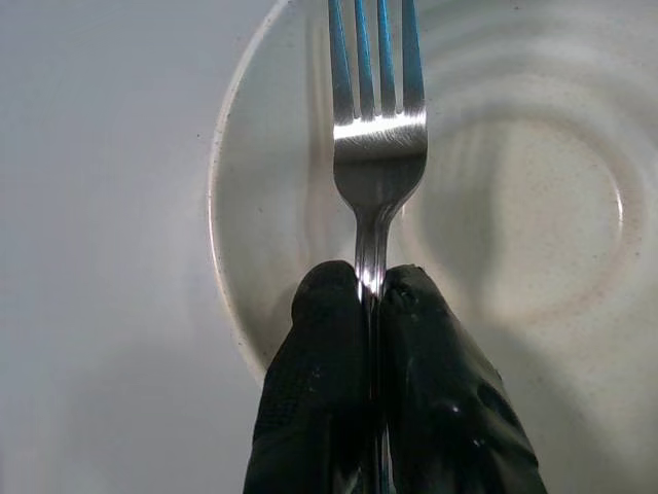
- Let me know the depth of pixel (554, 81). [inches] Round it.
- approximately 5 inches
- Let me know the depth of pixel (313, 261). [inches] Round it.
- approximately 5 inches
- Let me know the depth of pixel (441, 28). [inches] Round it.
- approximately 5 inches
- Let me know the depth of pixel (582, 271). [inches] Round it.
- approximately 5 inches
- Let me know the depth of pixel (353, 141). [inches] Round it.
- approximately 4 inches
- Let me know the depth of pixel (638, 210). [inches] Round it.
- approximately 5 inches
